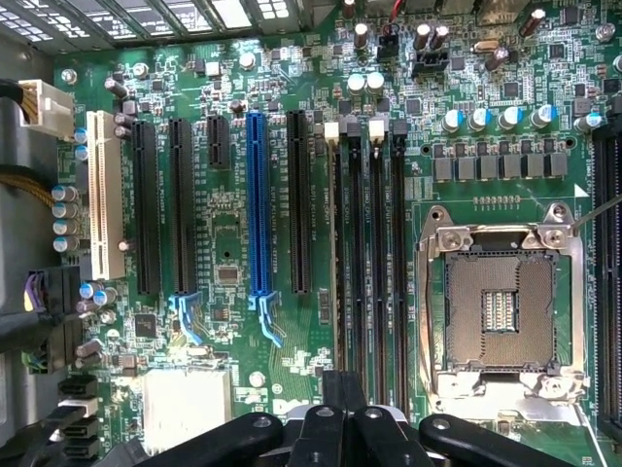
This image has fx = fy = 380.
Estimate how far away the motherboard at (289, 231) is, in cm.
18.8
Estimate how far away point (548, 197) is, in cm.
18.1
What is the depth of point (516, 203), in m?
0.183
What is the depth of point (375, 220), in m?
0.188
